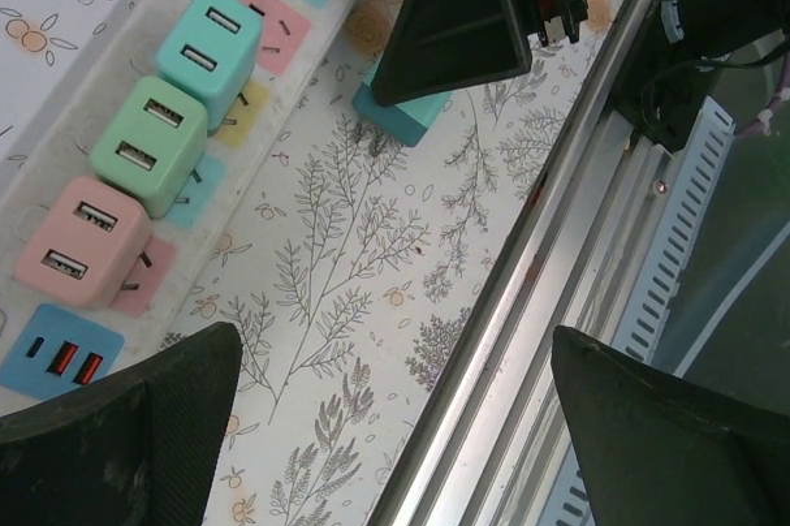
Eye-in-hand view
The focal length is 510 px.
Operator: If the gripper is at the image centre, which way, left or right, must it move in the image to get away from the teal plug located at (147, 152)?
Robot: right
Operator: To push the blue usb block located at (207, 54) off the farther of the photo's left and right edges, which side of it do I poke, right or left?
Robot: left
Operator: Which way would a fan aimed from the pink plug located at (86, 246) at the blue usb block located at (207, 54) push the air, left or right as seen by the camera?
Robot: right
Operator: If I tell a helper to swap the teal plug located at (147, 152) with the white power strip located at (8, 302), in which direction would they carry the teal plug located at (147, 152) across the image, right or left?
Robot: left
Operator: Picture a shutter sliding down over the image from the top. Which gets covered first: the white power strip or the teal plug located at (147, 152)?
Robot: the teal plug
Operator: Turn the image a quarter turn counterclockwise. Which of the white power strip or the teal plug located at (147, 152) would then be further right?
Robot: the white power strip
